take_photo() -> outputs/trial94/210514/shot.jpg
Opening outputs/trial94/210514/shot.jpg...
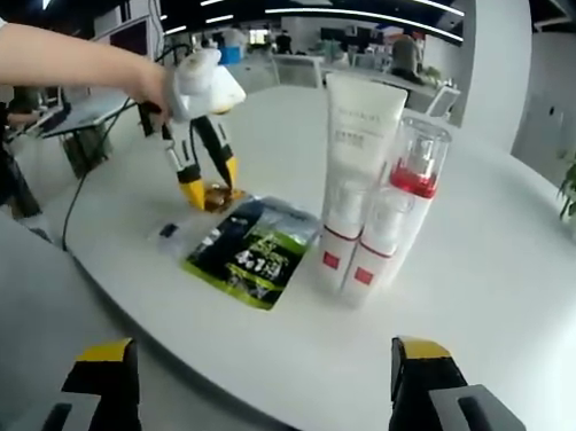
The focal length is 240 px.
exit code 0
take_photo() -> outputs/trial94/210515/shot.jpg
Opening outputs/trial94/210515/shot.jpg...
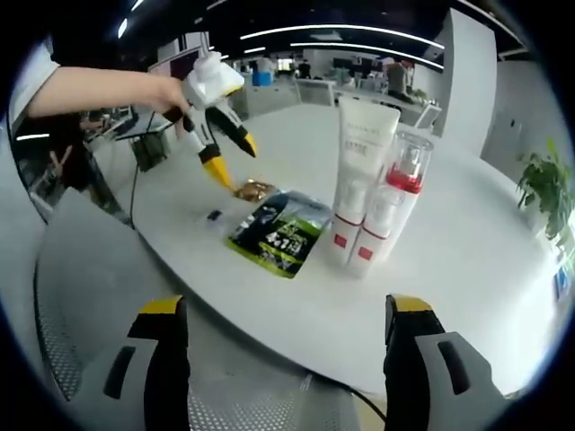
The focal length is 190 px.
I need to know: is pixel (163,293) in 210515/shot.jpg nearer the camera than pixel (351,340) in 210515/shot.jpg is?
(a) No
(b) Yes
(a)
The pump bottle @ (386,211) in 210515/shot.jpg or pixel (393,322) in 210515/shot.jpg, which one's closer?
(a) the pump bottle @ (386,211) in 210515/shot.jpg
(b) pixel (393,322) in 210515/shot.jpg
(b)
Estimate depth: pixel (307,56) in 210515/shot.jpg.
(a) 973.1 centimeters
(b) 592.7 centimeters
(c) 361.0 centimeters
(c)
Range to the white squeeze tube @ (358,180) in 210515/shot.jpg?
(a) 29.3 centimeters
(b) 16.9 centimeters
(b)
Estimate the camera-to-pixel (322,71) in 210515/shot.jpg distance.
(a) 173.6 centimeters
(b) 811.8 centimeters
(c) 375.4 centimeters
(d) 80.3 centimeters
(c)
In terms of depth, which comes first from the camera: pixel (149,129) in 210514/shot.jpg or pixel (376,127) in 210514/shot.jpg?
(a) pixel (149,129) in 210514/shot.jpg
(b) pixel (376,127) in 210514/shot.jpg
(b)
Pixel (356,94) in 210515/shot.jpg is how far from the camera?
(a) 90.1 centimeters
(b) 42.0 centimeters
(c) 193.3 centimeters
(c)
